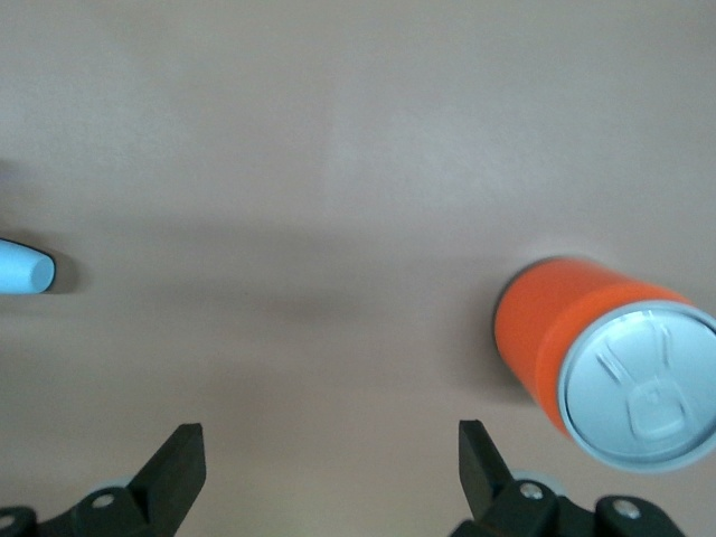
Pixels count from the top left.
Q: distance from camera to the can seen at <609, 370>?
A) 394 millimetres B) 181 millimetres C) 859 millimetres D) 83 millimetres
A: A) 394 millimetres
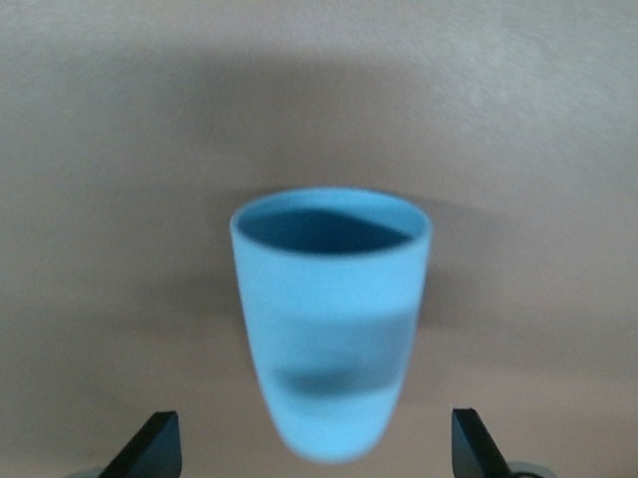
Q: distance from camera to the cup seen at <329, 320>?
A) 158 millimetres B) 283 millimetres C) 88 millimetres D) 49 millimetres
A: A) 158 millimetres
